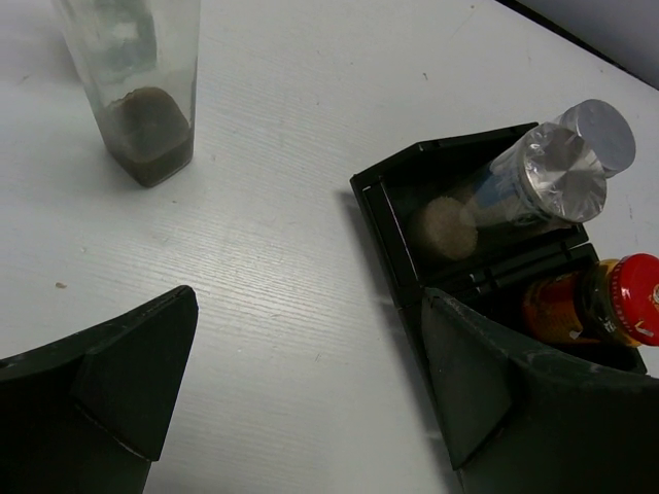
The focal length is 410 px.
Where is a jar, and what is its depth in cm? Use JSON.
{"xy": [608, 303], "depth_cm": 27.9}
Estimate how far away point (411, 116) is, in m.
0.427
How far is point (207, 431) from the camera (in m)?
0.292
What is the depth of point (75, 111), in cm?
31.8
